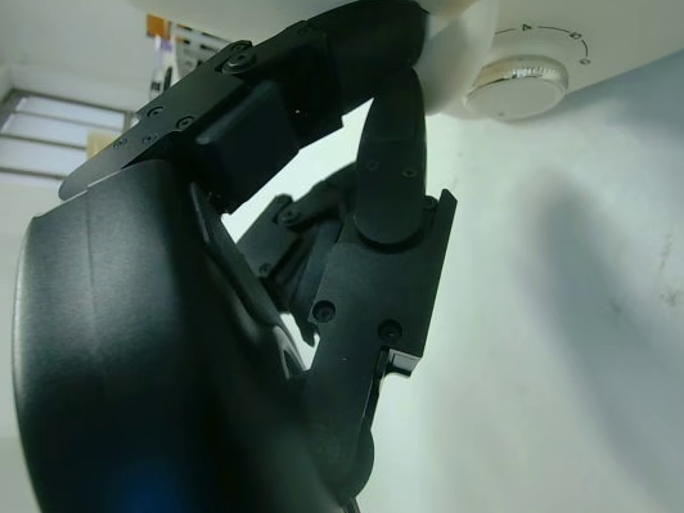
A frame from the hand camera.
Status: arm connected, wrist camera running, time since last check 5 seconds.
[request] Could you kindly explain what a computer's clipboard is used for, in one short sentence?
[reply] It temporarily holds copied or cut content so that it can be pasted elsewhere.
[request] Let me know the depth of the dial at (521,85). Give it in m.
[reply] 0.103 m
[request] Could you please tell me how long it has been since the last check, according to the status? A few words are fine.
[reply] 5 seconds
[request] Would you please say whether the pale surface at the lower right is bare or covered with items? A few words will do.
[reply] Mostly bare
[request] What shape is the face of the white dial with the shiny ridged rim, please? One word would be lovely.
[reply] Round
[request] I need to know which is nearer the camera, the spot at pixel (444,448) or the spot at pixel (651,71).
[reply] The spot at pixel (651,71)
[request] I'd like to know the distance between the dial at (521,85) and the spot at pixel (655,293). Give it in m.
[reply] 0.062 m
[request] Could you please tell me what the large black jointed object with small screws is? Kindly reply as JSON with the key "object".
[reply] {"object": "robot gripper"}
